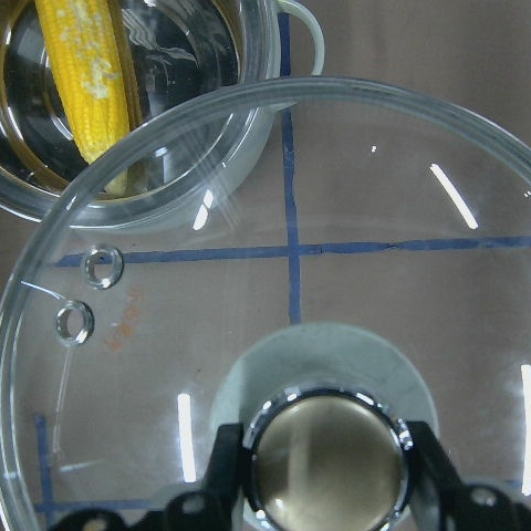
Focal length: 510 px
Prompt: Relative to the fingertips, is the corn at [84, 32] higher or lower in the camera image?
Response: Higher

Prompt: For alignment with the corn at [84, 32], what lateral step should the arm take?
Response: Left 16cm

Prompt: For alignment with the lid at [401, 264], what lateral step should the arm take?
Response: Right 10cm

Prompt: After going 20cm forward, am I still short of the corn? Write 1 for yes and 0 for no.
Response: 1

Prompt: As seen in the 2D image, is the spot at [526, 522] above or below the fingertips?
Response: Below

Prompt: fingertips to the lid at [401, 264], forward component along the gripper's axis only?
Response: 32cm

